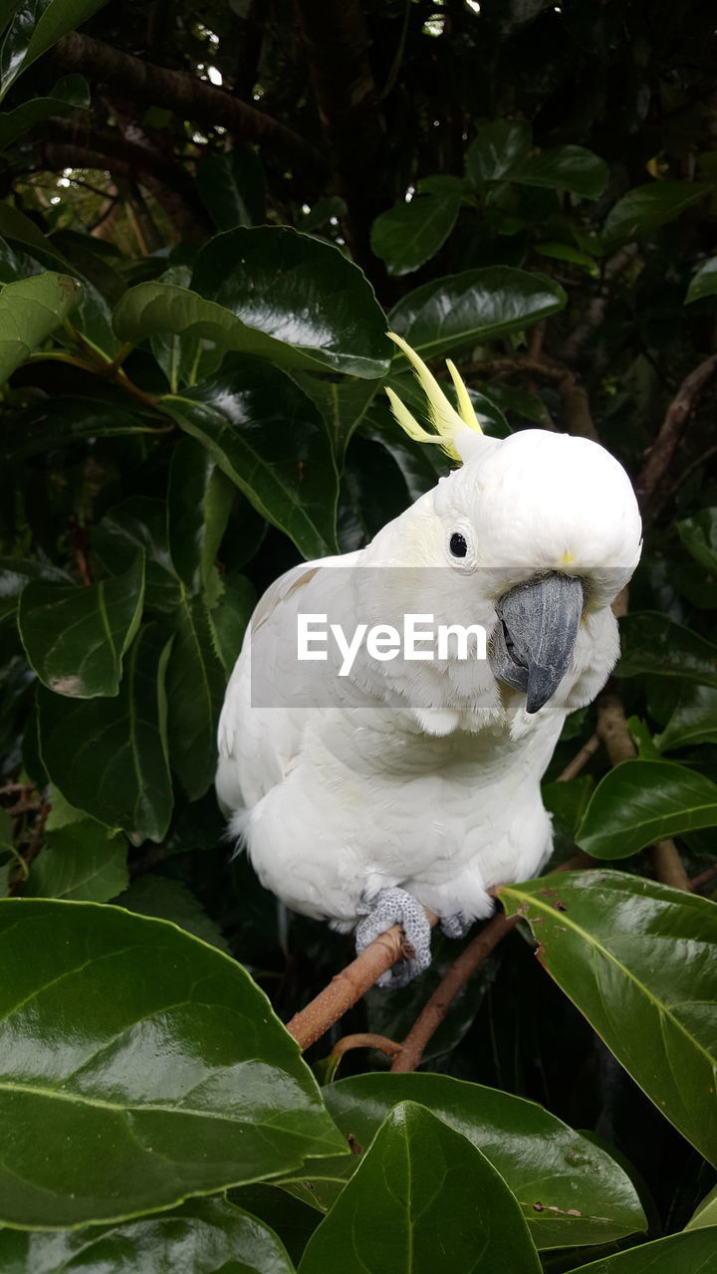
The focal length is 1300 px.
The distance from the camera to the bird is 23.0 inches.
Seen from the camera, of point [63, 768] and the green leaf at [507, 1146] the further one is point [63, 768].
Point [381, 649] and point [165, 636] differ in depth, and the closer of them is point [381, 649].
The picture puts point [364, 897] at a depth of 27.1 inches.
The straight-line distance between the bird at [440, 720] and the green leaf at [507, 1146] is 7.2 inches.
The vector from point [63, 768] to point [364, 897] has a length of 6.8 inches.
